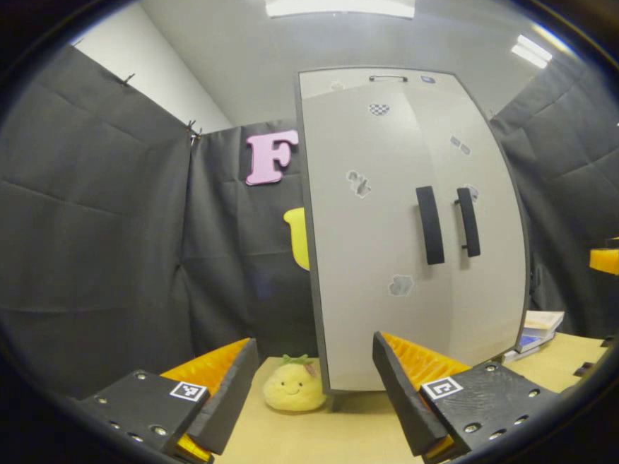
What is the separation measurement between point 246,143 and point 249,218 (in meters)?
0.51

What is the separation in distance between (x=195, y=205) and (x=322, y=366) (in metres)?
1.03

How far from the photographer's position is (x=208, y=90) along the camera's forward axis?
6.684 feet

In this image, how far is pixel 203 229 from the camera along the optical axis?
3.469 feet

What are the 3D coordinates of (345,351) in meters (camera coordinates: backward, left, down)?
(-0.460, -0.084, 0.321)

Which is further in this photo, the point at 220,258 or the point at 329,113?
the point at 220,258

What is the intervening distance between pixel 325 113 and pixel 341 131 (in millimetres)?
83

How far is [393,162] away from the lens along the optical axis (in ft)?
1.57

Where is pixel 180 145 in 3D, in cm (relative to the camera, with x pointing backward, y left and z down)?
(-107.9, 76.1, -57.0)

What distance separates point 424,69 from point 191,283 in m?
1.43

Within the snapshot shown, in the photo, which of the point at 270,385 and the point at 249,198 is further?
the point at 249,198

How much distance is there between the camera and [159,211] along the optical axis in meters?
0.89

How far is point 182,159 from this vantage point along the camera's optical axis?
3.580 feet

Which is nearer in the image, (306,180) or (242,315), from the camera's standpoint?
(306,180)

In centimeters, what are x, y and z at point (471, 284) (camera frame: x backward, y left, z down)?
(-41.8, -37.9, 14.4)

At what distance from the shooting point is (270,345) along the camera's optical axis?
0.99m

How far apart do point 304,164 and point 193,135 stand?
1113 millimetres

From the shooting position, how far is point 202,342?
3.001 ft

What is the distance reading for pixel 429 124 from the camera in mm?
475

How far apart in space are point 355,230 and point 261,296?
71.7 centimetres

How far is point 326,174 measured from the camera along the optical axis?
502mm
